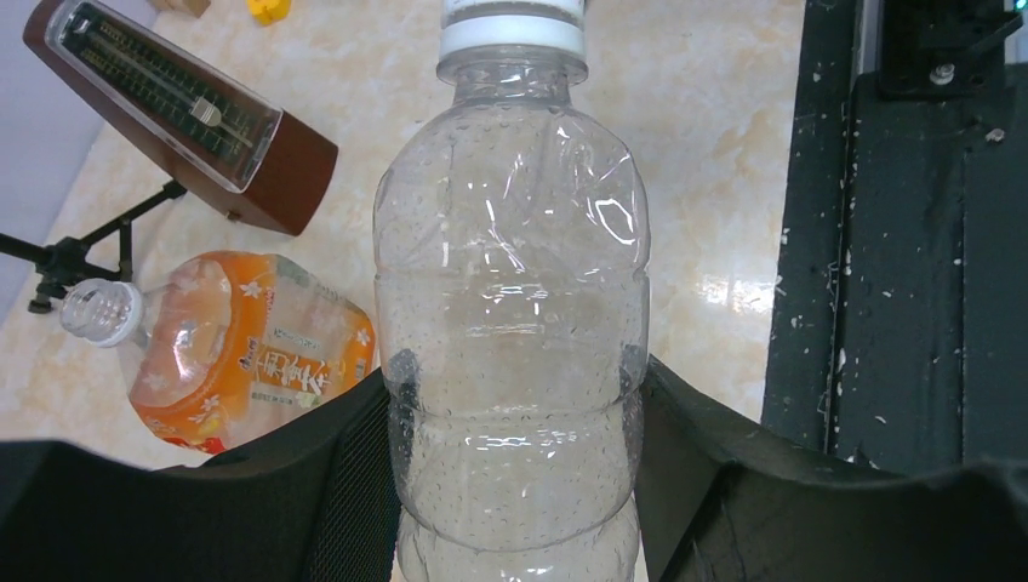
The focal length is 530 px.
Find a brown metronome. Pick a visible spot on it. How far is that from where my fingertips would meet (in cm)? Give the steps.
Where the fingertips would meet: at (522, 359), depth ~ 14.9 cm
Brown metronome: at (240, 152), depth ~ 40.5 cm
Ahead = object depth - fingertip depth = 40.5 - 14.9 = 25.6 cm
Right of the fingertips ~ -22.0 cm
Down from the fingertips ~ -12.7 cm
Distance = sqrt(ahead**2 + right**2 + down**2) = sqrt(25.6**2 + (-22.0)**2 + (-12.7)**2) = 36.1 cm
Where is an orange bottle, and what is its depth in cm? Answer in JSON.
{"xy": [244, 344], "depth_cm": 27.6}
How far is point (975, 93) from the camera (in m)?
0.341
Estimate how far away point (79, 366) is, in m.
0.481
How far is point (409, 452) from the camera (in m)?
0.102
